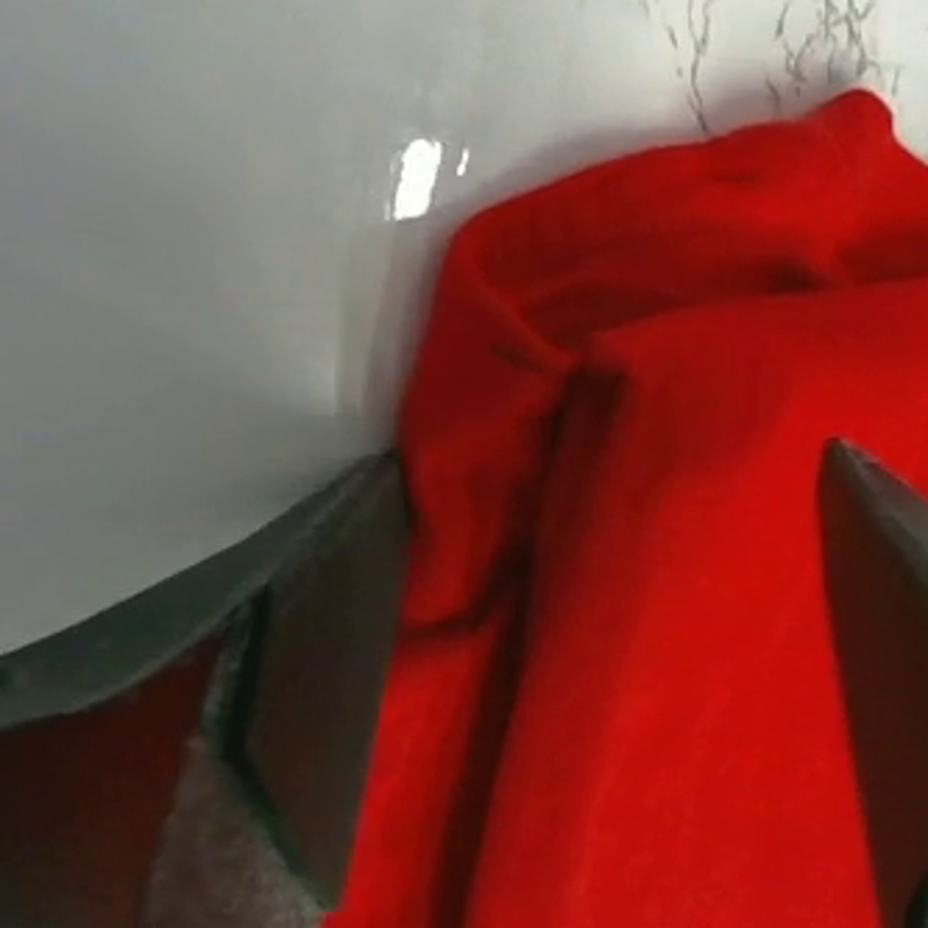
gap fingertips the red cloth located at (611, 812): 6.1 centimetres
